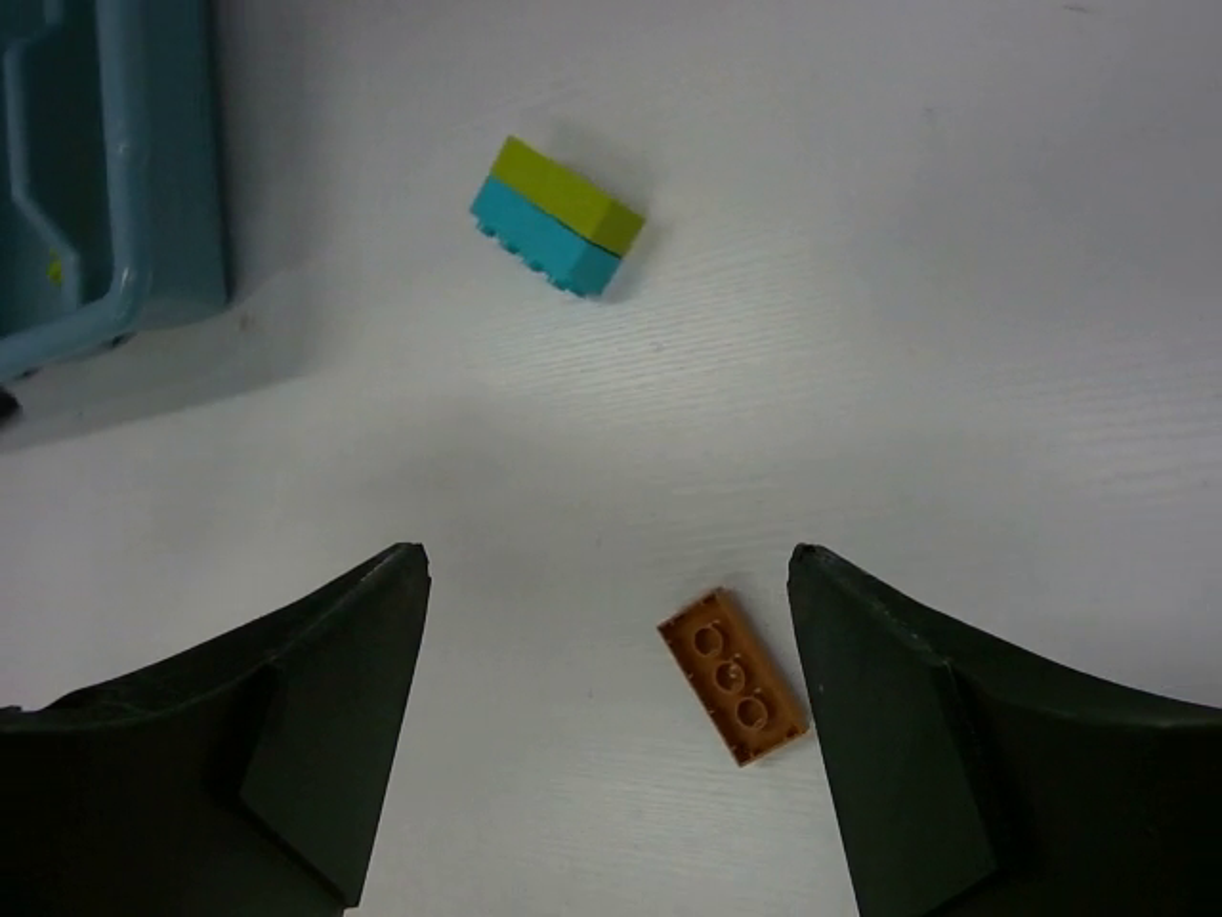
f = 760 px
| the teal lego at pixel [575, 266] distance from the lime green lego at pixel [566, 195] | 30 millimetres |
